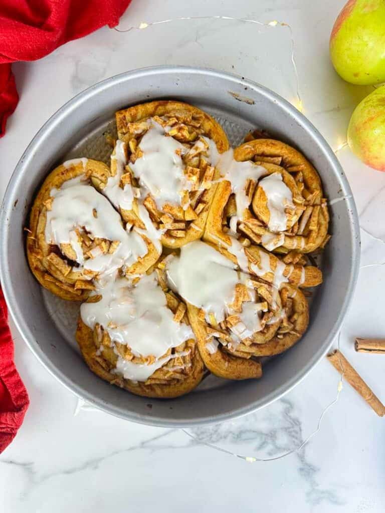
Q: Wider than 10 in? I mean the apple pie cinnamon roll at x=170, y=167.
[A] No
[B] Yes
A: [A]
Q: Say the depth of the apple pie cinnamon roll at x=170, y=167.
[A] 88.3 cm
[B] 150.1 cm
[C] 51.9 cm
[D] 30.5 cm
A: [C]
